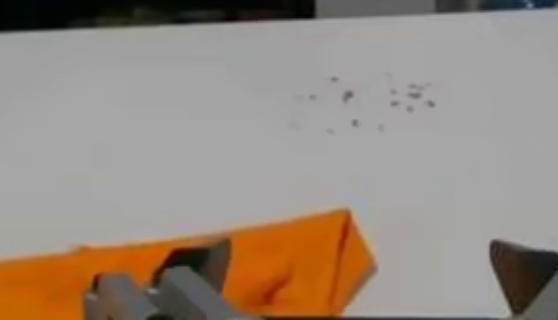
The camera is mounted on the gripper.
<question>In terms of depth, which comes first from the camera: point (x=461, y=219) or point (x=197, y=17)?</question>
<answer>Point (x=461, y=219).</answer>
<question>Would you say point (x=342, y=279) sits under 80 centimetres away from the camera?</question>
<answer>Yes.</answer>
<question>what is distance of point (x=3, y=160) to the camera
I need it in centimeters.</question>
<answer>55.0 centimetres.</answer>
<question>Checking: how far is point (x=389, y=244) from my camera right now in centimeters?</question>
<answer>41.6 centimetres.</answer>
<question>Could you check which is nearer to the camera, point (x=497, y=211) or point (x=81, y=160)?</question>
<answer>Point (x=497, y=211).</answer>
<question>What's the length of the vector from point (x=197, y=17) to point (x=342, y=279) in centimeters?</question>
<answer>178.8 centimetres.</answer>
